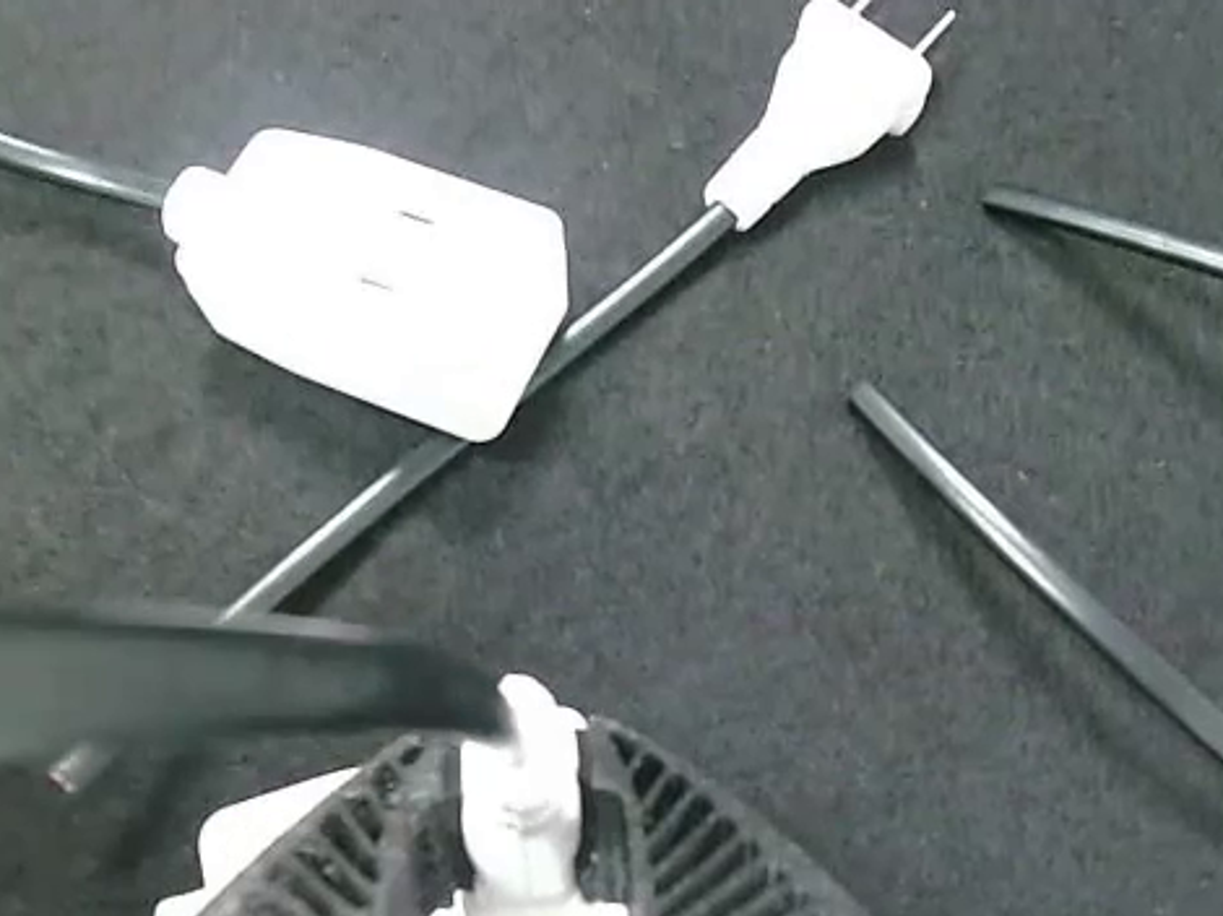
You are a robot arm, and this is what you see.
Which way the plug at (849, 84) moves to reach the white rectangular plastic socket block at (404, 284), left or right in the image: left.
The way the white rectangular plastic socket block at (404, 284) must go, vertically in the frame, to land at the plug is up.
